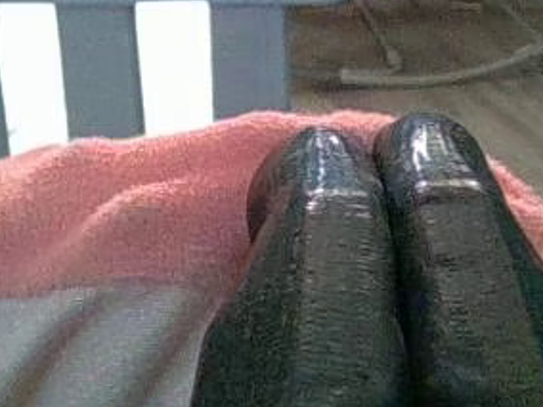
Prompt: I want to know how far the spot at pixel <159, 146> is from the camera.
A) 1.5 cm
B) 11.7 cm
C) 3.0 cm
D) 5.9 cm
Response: B)

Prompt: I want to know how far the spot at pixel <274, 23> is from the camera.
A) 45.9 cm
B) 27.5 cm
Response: A)

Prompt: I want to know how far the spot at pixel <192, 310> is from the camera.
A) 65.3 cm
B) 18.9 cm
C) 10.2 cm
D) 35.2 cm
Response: C)

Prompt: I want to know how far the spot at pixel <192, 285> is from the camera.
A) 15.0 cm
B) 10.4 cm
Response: B)

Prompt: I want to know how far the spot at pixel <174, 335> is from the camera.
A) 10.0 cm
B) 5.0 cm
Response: A)

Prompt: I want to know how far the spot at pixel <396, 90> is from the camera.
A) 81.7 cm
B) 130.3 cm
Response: B)

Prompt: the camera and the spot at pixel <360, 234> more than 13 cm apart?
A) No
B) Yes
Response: A)

